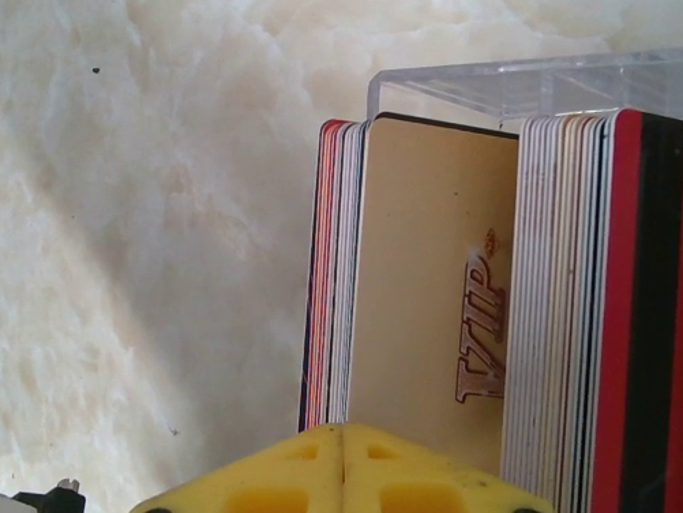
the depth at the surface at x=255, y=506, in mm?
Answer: The depth is 71 millimeters.
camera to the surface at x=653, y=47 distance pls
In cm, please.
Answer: Around 14 centimeters.
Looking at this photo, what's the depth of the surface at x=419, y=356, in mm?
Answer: That's 103 millimeters.
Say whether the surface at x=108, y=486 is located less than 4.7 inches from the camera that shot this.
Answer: No
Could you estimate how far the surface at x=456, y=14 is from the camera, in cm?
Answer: 17 centimeters from the camera.
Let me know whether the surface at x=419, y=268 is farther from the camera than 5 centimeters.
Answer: Yes
